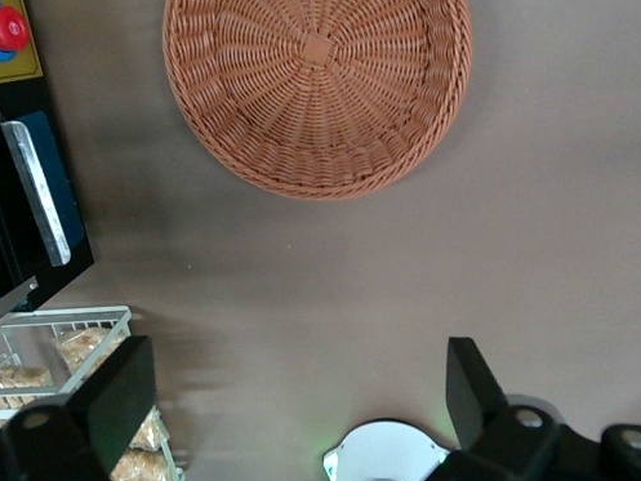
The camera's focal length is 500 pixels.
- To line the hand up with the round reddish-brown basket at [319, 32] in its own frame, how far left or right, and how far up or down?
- 0.8 cm left and 14.5 cm up
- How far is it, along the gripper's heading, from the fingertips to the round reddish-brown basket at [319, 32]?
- ~36.2 cm
